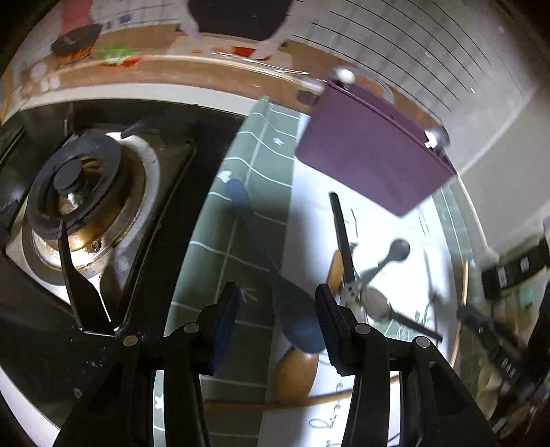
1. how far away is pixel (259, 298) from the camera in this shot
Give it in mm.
About 156 mm.
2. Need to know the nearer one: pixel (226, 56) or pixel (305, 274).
Pixel (305, 274).
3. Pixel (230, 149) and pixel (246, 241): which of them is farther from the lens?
Pixel (230, 149).
